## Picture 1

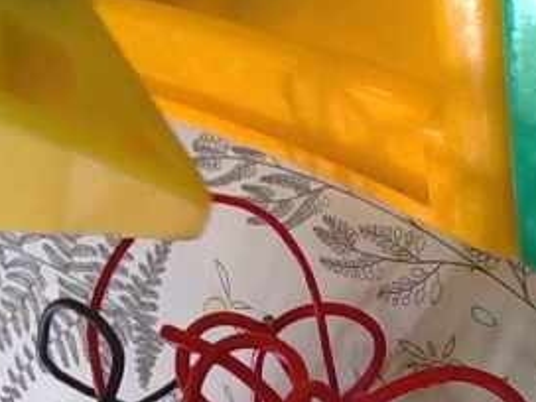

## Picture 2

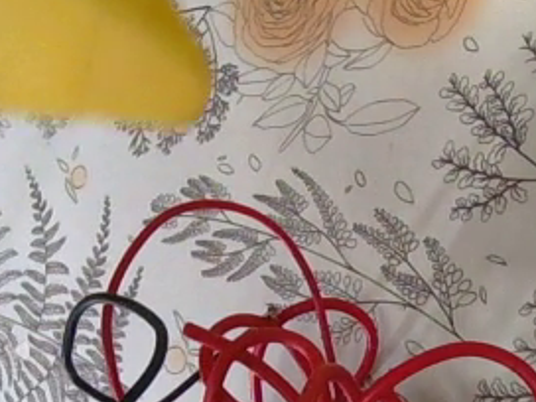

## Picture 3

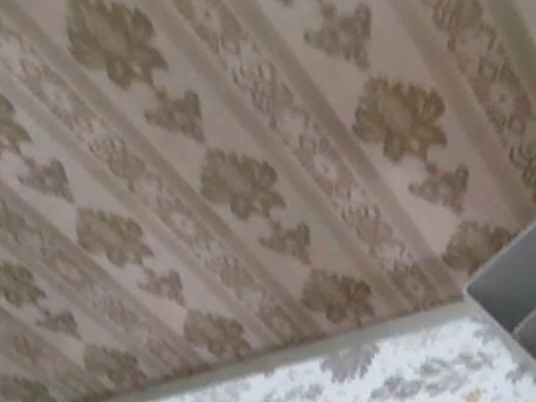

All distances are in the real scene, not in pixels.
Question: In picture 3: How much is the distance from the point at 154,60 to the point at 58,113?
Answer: They're about 98 mm apart.

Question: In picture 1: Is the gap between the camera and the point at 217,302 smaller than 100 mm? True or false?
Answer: false

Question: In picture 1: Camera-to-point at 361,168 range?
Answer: It's roughly 139 mm from the lens.

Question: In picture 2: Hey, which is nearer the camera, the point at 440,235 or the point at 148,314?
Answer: Looks like the point at 440,235.

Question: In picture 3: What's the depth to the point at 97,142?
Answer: 616 mm.

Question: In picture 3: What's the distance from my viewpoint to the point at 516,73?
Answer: I'd say 483 mm.

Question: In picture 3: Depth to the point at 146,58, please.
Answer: Looks like 552 mm.

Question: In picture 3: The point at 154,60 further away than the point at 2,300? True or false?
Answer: false

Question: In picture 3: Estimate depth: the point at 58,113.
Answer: Close to 605 mm.

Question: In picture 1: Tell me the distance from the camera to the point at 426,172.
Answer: 124 mm, roughly.

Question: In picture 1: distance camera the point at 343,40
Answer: Approximately 185 mm.

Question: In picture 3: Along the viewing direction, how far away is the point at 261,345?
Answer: About 742 mm from the camera.

